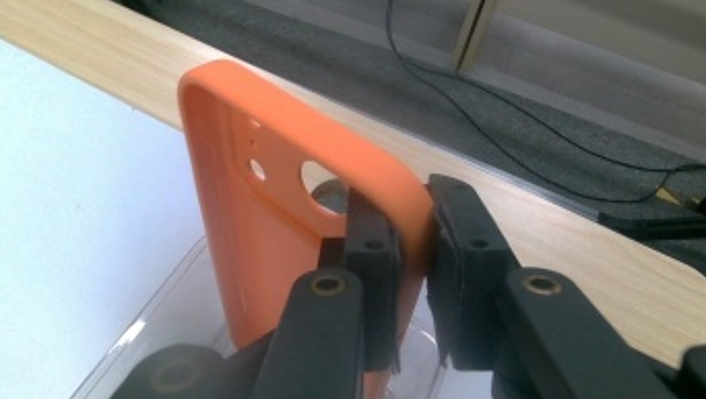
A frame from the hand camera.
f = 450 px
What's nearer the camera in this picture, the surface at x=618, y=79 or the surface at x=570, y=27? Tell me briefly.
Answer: It's the surface at x=570, y=27.
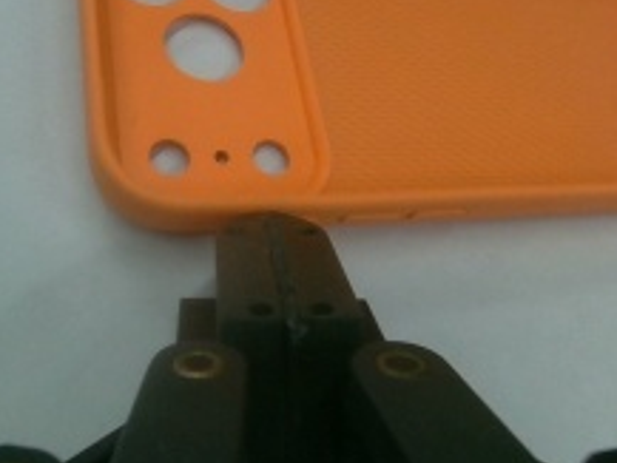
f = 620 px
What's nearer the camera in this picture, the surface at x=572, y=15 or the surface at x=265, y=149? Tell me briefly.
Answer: It's the surface at x=265, y=149.
